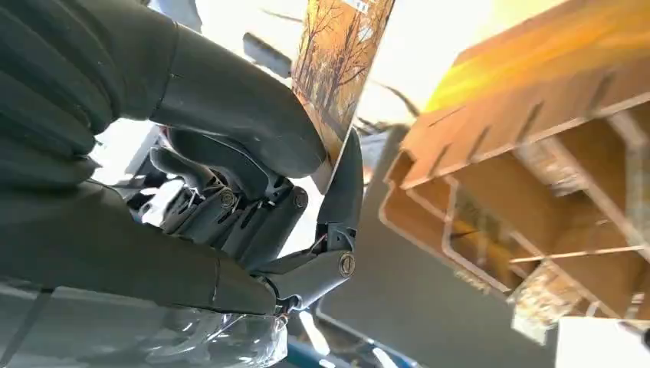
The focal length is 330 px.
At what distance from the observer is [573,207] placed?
22.4 centimetres

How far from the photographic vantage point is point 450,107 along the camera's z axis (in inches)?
8.72

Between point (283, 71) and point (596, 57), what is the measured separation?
37.7 cm

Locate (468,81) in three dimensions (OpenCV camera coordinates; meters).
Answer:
(0.096, -0.070, 0.221)

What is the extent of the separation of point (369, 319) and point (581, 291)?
7.64 inches

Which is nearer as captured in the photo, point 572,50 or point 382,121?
point 572,50

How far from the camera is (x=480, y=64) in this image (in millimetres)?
222

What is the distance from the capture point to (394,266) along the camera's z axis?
387 millimetres

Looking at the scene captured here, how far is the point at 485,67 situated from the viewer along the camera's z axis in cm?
21.4

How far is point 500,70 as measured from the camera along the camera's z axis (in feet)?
0.643

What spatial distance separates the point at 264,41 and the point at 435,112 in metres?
0.282

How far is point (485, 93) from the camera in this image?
19.5cm

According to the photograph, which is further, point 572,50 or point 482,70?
point 482,70

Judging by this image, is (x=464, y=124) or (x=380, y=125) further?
(x=380, y=125)

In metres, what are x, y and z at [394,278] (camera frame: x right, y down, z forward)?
(0.080, 0.107, 0.383)

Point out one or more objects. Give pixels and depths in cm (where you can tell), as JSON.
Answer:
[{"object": "grey sensor plate", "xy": [429, 300], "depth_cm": 39.9}, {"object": "box", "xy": [536, 153], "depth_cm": 20.3}, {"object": "card", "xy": [338, 62]}]

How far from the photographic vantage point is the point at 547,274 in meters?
0.251

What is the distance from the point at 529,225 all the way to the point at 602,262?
0.277ft
